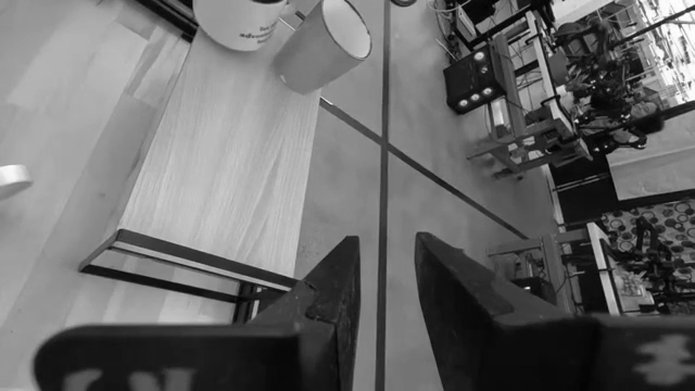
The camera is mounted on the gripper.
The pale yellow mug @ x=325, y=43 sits 16 in from the gripper's fingertips.
